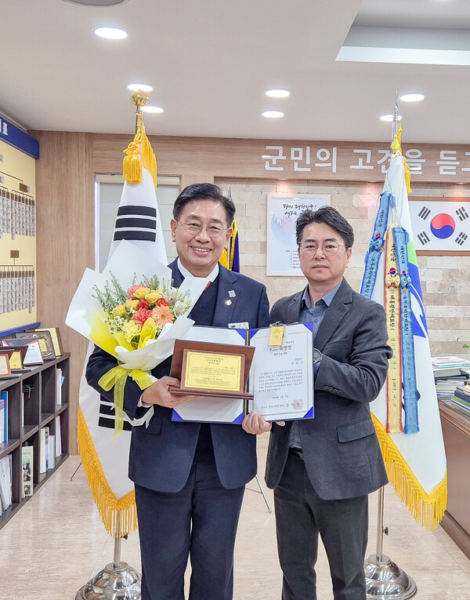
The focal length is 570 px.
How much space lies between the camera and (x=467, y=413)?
3.09m

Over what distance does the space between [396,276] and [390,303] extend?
5.1 inches

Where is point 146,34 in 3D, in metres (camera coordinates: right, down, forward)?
(-0.41, -1.24, 2.63)

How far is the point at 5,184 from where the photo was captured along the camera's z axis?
4020mm

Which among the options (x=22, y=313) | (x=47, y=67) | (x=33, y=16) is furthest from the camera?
(x=22, y=313)

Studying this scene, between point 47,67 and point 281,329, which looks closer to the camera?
point 281,329

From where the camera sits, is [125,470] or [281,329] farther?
[125,470]

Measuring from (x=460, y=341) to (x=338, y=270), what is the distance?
143 inches

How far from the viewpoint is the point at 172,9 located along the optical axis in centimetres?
238

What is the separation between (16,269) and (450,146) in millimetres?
3777

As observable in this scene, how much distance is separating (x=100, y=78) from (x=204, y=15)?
104cm

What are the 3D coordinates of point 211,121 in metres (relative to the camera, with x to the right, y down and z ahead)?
(-0.18, -1.34, 4.27)

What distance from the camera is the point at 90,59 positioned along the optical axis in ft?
9.71

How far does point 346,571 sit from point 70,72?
9.33 ft

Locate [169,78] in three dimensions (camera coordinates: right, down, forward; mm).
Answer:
(-378, -1281, 3268)

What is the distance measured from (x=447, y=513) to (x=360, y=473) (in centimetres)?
202

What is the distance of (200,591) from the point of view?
5.74 feet

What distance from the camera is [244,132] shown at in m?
4.58

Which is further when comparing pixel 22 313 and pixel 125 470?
pixel 22 313

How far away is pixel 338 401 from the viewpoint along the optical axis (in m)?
1.80

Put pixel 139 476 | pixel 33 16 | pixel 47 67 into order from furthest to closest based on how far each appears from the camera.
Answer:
pixel 47 67
pixel 33 16
pixel 139 476

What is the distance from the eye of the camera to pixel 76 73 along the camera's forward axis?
125 inches

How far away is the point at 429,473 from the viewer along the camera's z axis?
104 inches
